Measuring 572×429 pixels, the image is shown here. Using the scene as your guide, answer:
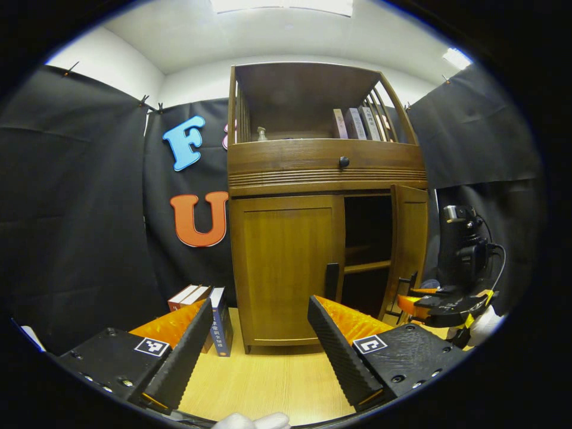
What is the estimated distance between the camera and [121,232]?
1.965 feet

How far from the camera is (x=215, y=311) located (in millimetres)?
406

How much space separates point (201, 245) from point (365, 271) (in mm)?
719

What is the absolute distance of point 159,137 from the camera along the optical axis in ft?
2.566

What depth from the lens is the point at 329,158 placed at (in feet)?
1.340

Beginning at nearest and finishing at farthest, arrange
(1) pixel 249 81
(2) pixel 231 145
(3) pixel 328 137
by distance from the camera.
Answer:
(2) pixel 231 145 → (1) pixel 249 81 → (3) pixel 328 137

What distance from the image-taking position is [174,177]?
80.6cm

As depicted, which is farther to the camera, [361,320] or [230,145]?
[230,145]

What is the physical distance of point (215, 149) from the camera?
82.8 centimetres

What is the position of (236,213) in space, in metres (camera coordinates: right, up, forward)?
(-0.108, 0.002, 0.409)

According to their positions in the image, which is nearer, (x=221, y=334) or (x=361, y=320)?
(x=361, y=320)

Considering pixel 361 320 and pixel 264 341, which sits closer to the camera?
pixel 361 320

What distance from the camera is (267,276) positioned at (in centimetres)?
42.4

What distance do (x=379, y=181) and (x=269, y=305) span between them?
17.13 inches

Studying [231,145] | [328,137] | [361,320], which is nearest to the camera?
[361,320]

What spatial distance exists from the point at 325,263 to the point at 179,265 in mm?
748

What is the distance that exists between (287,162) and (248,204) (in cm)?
13.6

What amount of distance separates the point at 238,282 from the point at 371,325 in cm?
38.6

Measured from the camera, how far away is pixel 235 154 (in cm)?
40.3

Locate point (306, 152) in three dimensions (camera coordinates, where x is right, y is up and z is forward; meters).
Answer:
(0.049, 0.157, 0.407)

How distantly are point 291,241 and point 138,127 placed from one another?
1015 mm

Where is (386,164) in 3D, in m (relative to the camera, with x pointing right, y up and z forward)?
(0.253, 0.138, 0.412)

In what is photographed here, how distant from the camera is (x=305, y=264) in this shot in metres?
0.425
